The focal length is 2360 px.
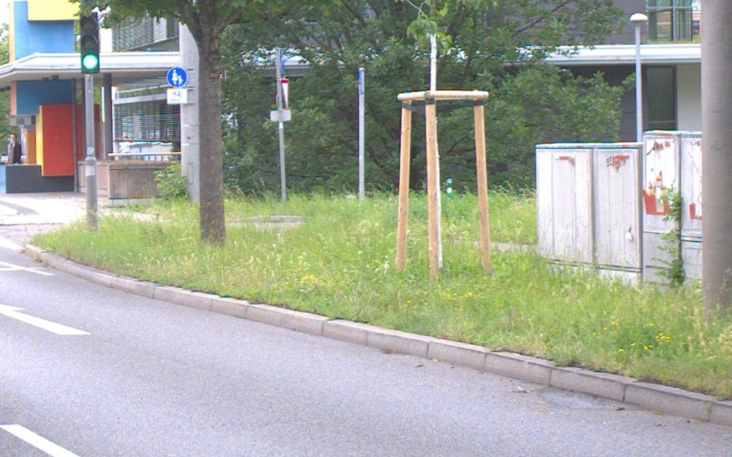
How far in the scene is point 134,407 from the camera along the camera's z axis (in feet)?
44.2

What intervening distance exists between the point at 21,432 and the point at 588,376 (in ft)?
12.4

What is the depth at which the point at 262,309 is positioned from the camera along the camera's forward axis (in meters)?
20.3

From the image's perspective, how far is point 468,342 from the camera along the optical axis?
638 inches

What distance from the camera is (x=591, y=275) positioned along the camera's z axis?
19.8 meters

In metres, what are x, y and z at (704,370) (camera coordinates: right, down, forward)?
(1.92, 0.80, 13.47)

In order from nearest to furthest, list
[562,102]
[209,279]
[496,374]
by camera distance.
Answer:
[496,374] < [209,279] < [562,102]

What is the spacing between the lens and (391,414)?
43.1 feet

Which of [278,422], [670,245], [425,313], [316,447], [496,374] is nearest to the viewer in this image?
[316,447]

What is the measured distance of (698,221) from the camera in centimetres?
1903

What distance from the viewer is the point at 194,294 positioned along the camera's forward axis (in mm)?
22275

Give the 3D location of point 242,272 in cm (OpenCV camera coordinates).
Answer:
(-120, 42, 2276)

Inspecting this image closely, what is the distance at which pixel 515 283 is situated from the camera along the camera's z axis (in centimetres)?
1893

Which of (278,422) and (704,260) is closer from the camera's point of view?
(278,422)

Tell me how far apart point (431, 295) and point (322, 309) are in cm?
106

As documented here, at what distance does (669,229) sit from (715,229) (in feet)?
2.60

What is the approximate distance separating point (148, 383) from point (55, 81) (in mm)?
53268

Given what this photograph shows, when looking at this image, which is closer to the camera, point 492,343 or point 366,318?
point 492,343

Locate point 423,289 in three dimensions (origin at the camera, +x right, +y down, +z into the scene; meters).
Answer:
(0.45, 0.48, 18.43)

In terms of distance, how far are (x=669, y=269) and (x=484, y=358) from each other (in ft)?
13.9

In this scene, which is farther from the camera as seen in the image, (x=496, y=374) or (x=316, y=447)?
(x=496, y=374)

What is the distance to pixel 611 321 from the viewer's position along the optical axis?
15.7 meters

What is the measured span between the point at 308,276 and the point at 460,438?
974 centimetres
